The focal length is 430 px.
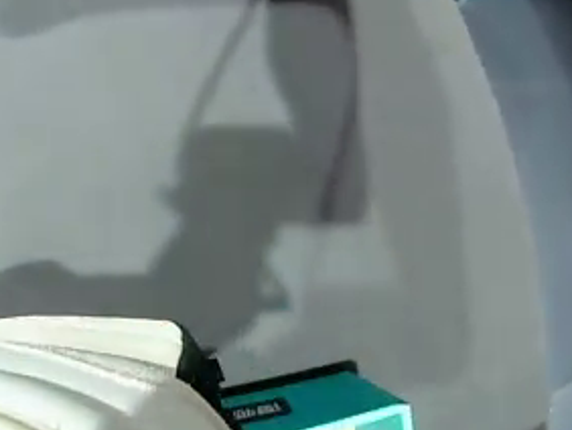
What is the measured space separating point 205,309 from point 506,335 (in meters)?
0.358

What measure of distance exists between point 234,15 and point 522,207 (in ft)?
1.397

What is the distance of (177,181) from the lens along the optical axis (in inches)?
16.97

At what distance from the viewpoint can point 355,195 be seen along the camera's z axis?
0.458 meters

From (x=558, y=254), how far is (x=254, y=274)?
1459 mm

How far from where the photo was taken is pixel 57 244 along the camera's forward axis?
1.312ft

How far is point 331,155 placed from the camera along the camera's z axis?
462 mm

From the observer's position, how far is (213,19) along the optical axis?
1.549ft

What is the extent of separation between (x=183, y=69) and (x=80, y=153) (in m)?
0.145

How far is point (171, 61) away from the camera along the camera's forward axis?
45.4 centimetres

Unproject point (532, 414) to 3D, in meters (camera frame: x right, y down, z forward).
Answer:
(0.331, 0.246, 0.452)

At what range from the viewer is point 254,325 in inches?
16.41

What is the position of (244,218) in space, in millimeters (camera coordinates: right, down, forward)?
(-42, 3, 435)

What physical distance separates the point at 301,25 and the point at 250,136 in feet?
0.536

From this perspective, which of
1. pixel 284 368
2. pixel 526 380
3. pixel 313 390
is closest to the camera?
pixel 313 390

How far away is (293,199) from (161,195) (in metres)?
0.135

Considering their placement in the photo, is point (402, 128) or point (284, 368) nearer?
point (284, 368)

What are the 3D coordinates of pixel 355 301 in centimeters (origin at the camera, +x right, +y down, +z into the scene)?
(7.3, 8.8, 43.8)

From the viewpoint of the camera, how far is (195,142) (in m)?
0.441

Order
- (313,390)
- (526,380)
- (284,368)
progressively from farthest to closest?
(526,380), (284,368), (313,390)

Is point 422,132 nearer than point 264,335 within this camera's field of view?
No

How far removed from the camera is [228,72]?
0.462 metres

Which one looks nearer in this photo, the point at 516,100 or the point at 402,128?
the point at 402,128
